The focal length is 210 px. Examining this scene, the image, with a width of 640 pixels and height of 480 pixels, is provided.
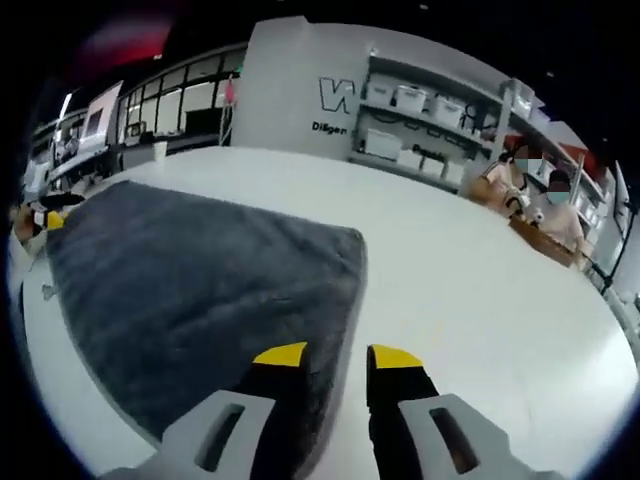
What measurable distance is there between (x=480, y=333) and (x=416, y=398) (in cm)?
18.4

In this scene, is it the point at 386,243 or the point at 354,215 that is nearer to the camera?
the point at 386,243

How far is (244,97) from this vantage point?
217.5 cm

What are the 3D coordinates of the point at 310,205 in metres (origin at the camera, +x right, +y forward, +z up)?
(-0.040, 0.389, 0.082)

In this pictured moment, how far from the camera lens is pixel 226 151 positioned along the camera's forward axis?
0.857 metres

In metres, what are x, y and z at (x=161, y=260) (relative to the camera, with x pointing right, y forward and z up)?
(-0.192, 0.182, -0.013)

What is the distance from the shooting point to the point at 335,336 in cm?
15.5

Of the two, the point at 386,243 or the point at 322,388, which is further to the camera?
the point at 386,243

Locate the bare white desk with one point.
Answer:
(470, 300)

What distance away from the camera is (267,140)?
2.538m

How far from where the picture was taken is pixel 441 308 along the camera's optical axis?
0.209 m

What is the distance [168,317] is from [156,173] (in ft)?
2.021

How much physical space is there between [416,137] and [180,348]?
2.802m

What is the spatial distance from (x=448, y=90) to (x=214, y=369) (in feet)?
9.677

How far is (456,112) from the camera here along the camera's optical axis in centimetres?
146.2

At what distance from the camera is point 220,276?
0.612 feet

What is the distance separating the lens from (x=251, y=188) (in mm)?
425

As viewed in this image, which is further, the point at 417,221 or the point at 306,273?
the point at 417,221
